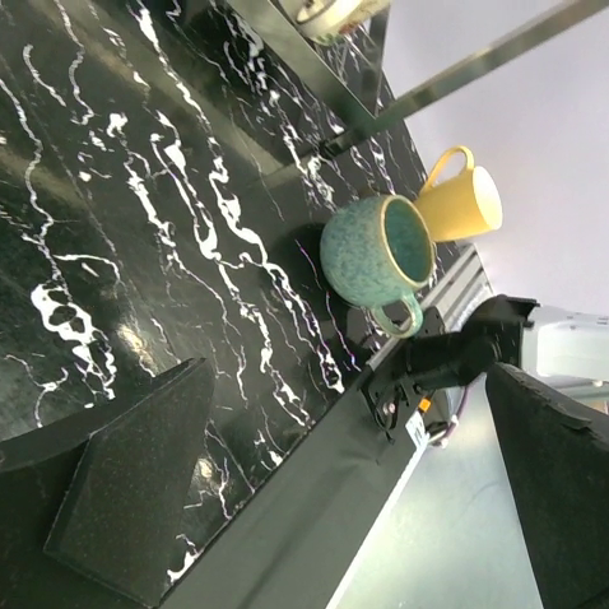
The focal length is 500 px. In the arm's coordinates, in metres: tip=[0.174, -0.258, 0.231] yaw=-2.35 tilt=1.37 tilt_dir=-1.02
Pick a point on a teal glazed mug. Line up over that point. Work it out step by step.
Teal glazed mug: pixel (377, 260)
Going straight down, the gripper lands at: (50, 436)
Error right in the image: about 0.209 m
Error up in the image: about 0.177 m
Image right, in the arm's axes = (cos(yaw), sin(yaw)) = (cos(-2.35), sin(-2.35)) = (-0.703, -0.711)
Image up, in the arm's axes = (-sin(yaw), cos(yaw)) = (0.711, -0.703)
Move = error right * image right + error up * image up = 0.209 * (-0.703, -0.711) + 0.177 * (0.711, -0.703) = (-0.021, -0.273) m
New position = tip + move = (0.174, -0.258) + (-0.021, -0.273) = (0.153, -0.531) m
Distance to move = sqrt((-0.021)^2 + (-0.273)^2) = 0.274 m
Lined up to begin with (within 0.02 m)? 0.274 >= 0.02, so no
